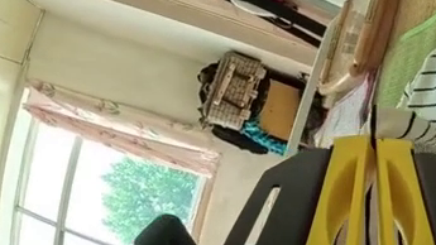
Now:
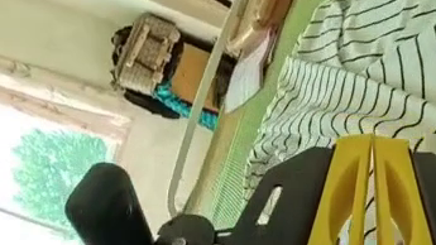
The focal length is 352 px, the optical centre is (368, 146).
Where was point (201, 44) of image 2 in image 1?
[287, 80]
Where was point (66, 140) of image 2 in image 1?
[156, 169]
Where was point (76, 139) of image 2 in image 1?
[165, 170]
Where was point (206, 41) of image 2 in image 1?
[292, 76]
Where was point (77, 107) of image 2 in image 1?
[166, 143]
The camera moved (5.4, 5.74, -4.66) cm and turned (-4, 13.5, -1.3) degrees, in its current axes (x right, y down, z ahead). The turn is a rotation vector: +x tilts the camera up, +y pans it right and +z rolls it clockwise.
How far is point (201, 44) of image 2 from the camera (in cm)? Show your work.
In image 1: (287, 80)
Lens distortion: too large to triangulate
Depth ≈ 228.2 cm
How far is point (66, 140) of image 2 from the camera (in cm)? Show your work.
In image 1: (156, 169)
Lens distortion: too large to triangulate
Depth ≈ 238.2 cm
